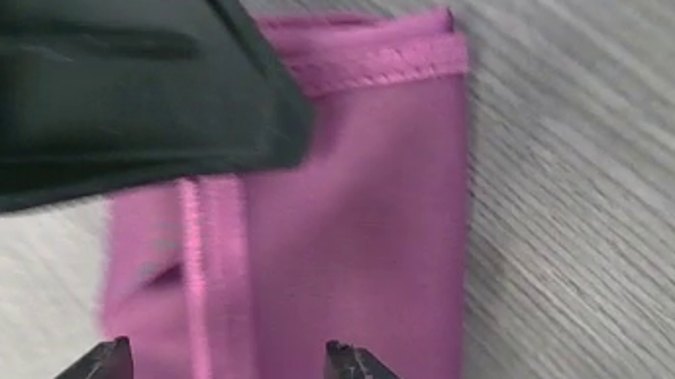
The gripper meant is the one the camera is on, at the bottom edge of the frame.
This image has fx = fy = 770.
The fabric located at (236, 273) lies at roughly 18.3 cm from the camera.
